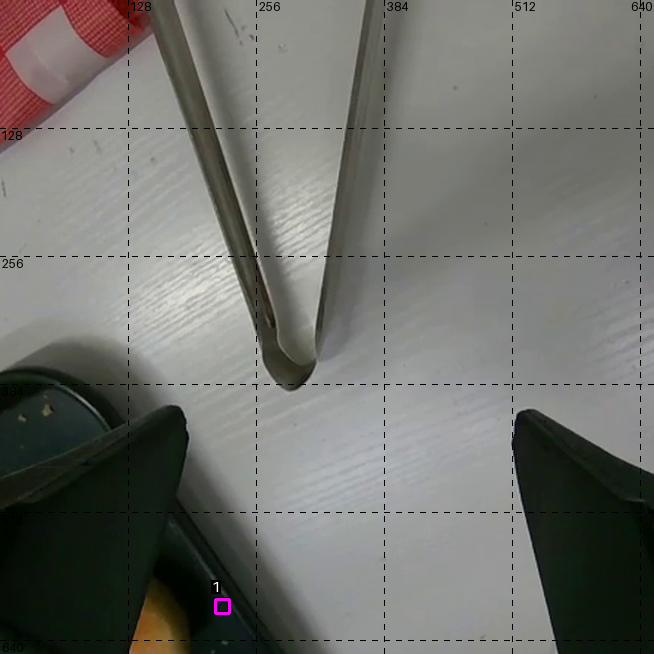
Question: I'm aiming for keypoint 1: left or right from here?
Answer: left

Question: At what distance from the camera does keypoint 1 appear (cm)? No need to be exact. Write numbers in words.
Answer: twenty-nine centimetres

